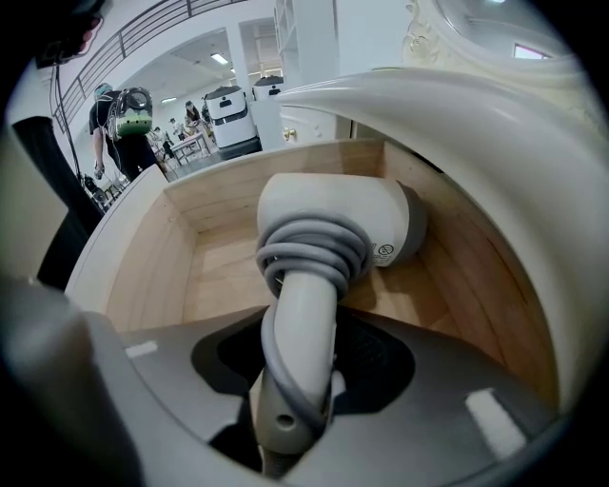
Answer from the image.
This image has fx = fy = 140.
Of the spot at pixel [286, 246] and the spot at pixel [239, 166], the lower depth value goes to the spot at pixel [286, 246].
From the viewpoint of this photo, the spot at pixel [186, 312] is 11.5 cm away.
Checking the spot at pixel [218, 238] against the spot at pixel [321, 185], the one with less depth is the spot at pixel [321, 185].
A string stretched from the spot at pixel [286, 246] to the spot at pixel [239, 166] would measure 11.0 cm.
